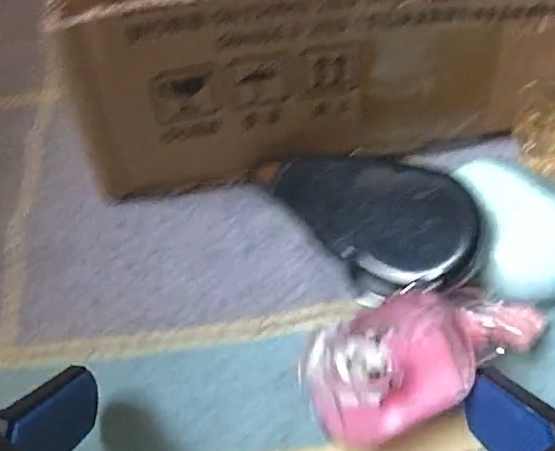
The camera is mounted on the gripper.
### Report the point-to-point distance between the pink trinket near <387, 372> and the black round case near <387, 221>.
50mm

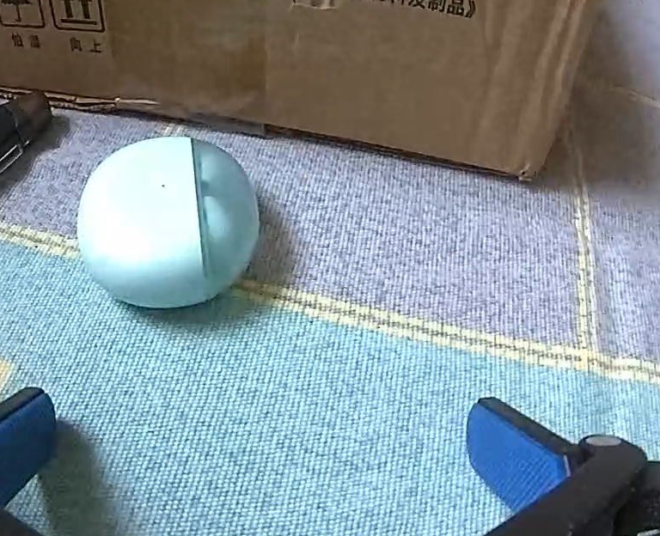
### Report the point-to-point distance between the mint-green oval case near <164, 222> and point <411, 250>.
75mm

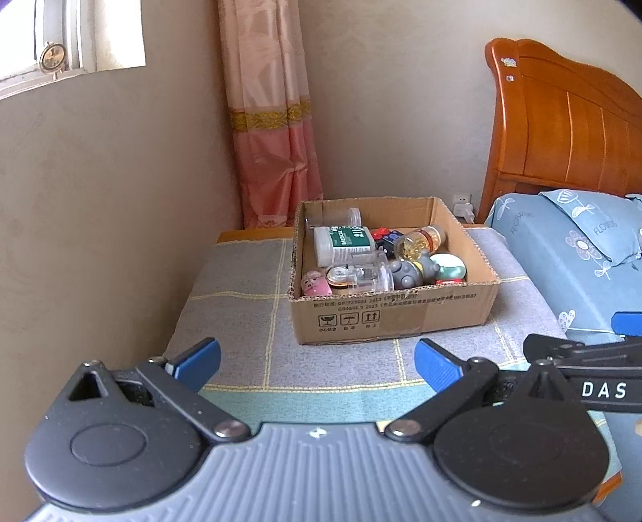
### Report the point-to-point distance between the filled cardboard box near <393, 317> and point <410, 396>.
91mm

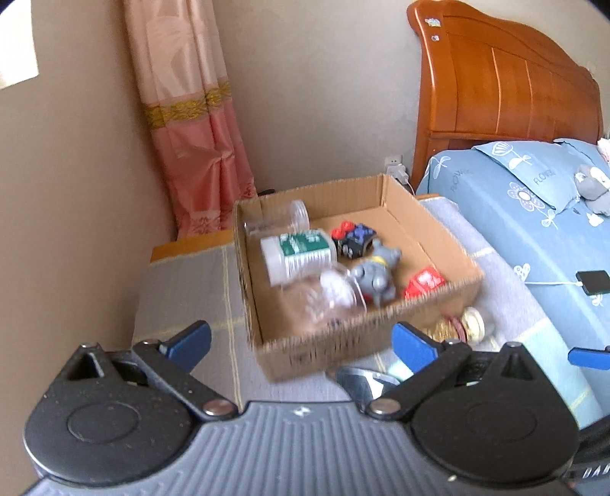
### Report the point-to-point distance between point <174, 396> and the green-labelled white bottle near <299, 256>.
263mm

